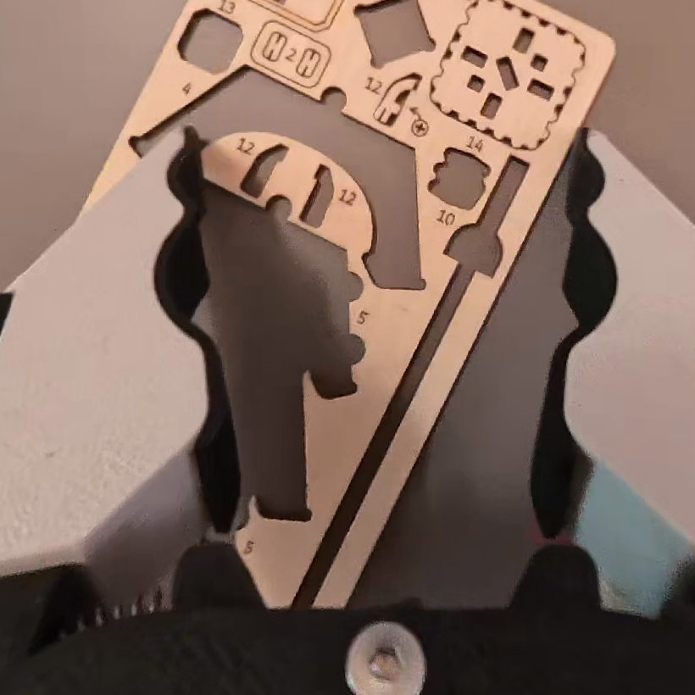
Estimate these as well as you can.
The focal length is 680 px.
<question>camera to the surface at 165,431 distance pls
Report lengths in centimeters. No need to be exact.</question>
<answer>8 cm</answer>
<question>is the surface at 642,468 closer than 10 cm to the camera</question>
<answer>Yes</answer>
<question>Quick one: depth of the surface at 341,537 (centimeters)? No need to be exact.</question>
<answer>16 cm</answer>
